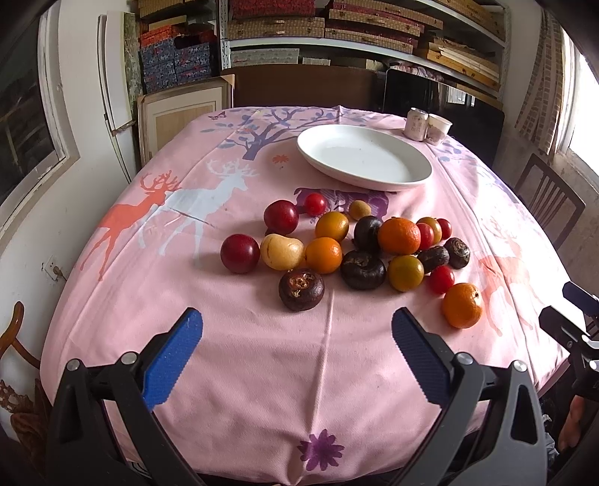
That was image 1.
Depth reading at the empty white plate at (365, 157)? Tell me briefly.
Roughly 16.1 inches from the viewpoint.
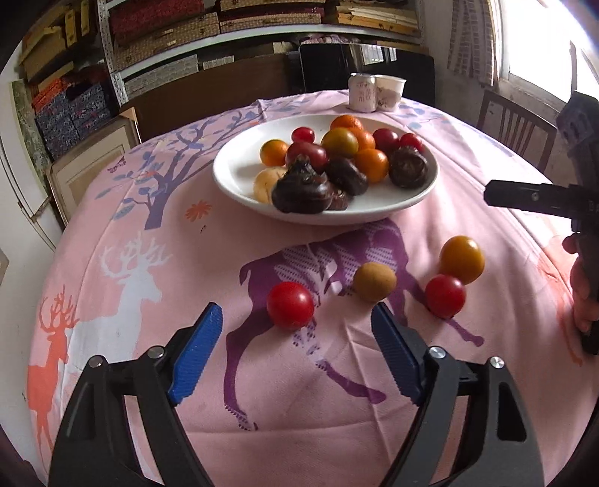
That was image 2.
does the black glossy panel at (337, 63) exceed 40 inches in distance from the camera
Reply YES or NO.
YES
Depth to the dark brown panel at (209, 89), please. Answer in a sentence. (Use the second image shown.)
The depth is 34.0 inches.
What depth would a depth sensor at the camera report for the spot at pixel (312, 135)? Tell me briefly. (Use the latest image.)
Roughly 11.1 inches.
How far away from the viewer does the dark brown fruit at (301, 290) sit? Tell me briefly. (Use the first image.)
7.7 inches, roughly.
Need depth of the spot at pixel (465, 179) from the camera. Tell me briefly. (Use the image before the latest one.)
15.7 inches, roughly.
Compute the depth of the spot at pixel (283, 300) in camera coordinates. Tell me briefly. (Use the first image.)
About 7.8 inches from the camera.
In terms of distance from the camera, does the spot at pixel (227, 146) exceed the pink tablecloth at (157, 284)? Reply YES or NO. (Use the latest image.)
YES
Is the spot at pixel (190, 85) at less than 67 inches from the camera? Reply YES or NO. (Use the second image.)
YES
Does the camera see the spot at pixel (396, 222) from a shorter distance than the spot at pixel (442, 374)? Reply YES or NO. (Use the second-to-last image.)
NO
